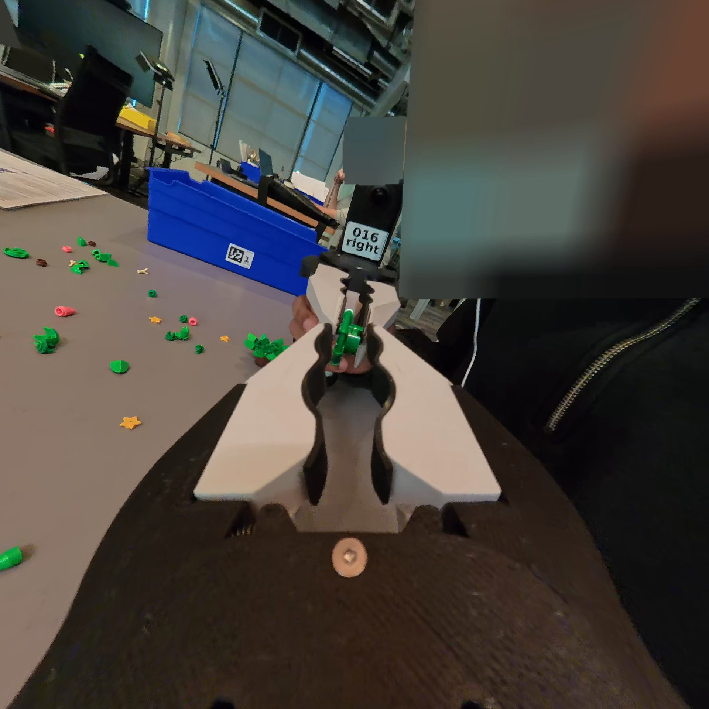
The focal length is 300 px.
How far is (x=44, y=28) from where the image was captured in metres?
3.866

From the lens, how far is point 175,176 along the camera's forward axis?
519mm

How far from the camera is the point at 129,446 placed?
0.580 ft

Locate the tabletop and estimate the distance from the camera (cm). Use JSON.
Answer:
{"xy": [76, 422], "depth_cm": 17.5}

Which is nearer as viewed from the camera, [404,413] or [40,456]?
[404,413]

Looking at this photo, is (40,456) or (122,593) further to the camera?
(40,456)

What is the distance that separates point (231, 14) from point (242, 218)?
23.534 ft

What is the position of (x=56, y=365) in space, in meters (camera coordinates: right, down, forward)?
(-0.202, 0.007, 0.202)

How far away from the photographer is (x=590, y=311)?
22.2cm

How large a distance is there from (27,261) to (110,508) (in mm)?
291

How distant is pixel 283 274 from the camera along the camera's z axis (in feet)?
1.751

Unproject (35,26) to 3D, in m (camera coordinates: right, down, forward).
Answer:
(-4.125, -4.240, 3.848)

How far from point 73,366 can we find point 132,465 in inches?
3.82

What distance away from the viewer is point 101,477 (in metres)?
0.156

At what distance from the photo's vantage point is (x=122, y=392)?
0.207m

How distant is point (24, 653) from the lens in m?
0.101

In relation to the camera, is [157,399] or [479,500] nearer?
[479,500]

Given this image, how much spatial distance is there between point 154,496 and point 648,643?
216 mm

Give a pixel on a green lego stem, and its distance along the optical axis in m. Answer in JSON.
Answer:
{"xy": [345, 338], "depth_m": 0.145}
